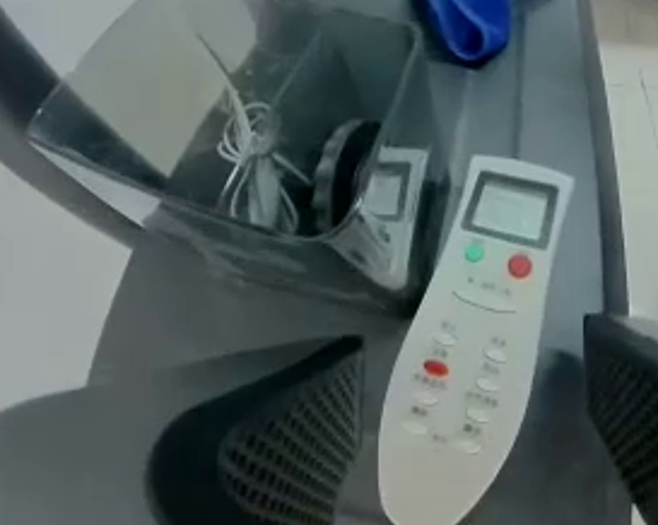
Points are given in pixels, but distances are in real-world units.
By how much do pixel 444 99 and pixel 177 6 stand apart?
13.0 centimetres

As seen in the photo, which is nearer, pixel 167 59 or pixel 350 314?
pixel 167 59

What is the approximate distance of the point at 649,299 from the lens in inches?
22.02

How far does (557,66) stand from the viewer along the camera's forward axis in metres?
0.148

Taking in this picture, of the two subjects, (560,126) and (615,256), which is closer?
(615,256)

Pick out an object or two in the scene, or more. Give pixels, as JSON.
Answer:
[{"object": "white remote control", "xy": [468, 338]}, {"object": "clear plastic box", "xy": [215, 131]}]

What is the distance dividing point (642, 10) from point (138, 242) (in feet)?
4.794

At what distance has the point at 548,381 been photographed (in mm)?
117

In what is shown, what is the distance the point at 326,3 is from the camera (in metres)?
0.239

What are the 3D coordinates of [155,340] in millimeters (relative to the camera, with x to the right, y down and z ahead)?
(-82, 38, 183)

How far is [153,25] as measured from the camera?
0.106m

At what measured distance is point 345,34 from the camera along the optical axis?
0.310 feet

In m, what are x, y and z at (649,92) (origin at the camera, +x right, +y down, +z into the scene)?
(0.841, -0.423, 0.639)

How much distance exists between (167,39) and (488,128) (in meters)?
0.140

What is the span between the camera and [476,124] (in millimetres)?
158

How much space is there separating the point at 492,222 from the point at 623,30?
1248 mm

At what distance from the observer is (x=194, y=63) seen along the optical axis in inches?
4.87

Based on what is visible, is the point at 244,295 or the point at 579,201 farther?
the point at 244,295
